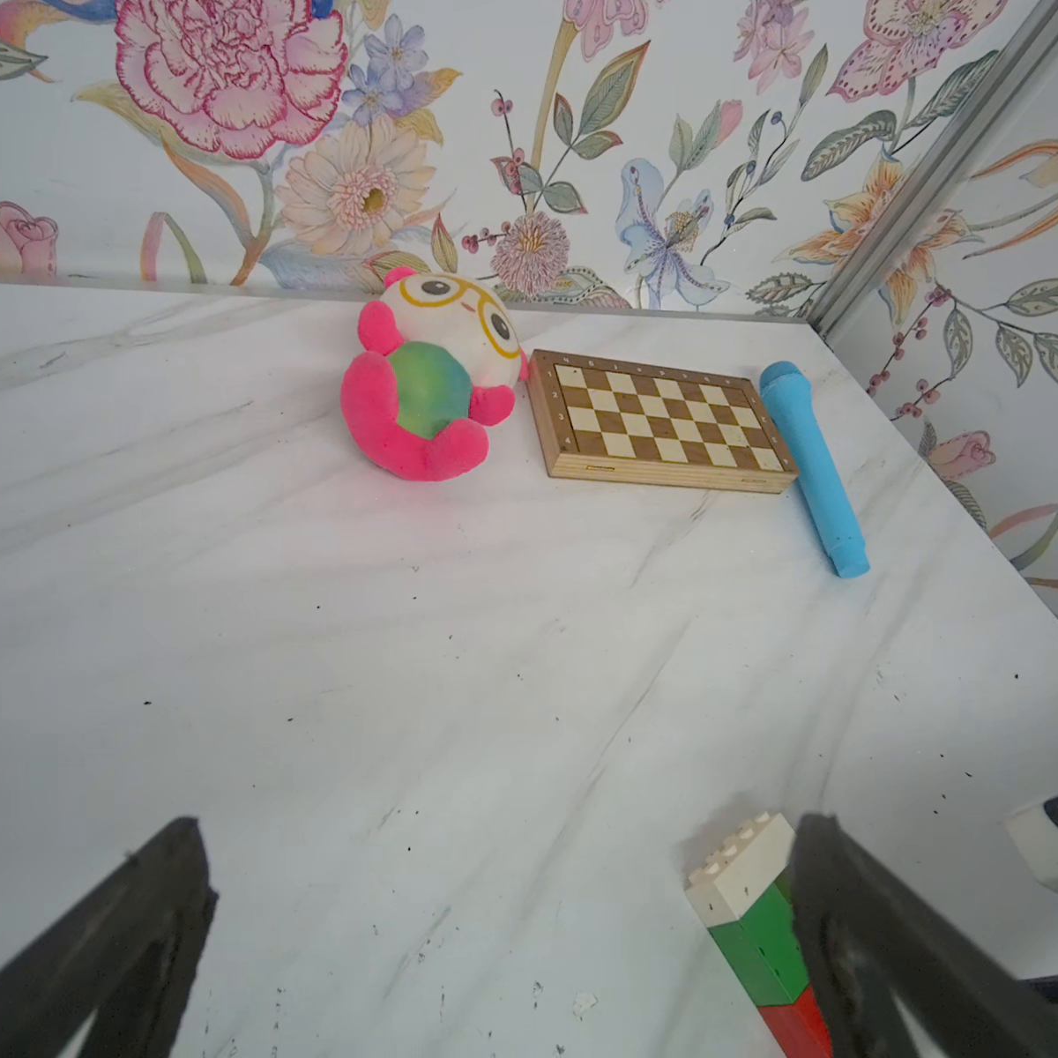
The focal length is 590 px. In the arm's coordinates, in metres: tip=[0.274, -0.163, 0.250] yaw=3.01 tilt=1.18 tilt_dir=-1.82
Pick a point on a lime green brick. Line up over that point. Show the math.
Lime green brick: at (759, 945)
Where the gripper would land: (356, 979)
Error right in the picture: about 0.201 m
Error up in the picture: about 0.015 m
Picture right, in the arm's axes = (cos(yaw), sin(yaw)) = (cos(3.01), sin(3.01)) = (-0.991, 0.131)
Picture up, in the arm's axes = (-sin(yaw), cos(yaw)) = (-0.131, -0.991)
Move = error right * picture right + error up * picture up = 0.201 * (-0.991, 0.131) + 0.015 * (-0.131, -0.991) = (-0.201, 0.011) m
Goal = tip + move = (0.274, -0.163) + (-0.201, 0.011) = (0.073, -0.152) m
Distance to move = sqrt((-0.201)^2 + 0.011^2) = 0.201 m
Already lined up (within 0.02 m)? 0.201 >= 0.02, so no
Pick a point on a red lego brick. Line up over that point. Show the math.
Red lego brick: at (794, 1023)
Where the gripper would land: (356, 979)
Error right in the picture: about 0.216 m
Error up in the picture: about -0.014 m
Picture right, in the arm's axes = (cos(yaw), sin(yaw)) = (cos(3.01), sin(3.01)) = (-0.991, 0.131)
Picture up, in the arm's axes = (-sin(yaw), cos(yaw)) = (-0.131, -0.991)
Move = error right * picture right + error up * picture up = 0.216 * (-0.991, 0.131) + (-0.014) * (-0.131, -0.991) = (-0.212, 0.042) m
Goal = tip + move = (0.274, -0.163) + (-0.212, 0.042) = (0.062, -0.121) m
Distance to move = sqrt((-0.212)^2 + 0.042^2) = 0.216 m
Already lined up (within 0.02 m)? 0.216 >= 0.02, so no
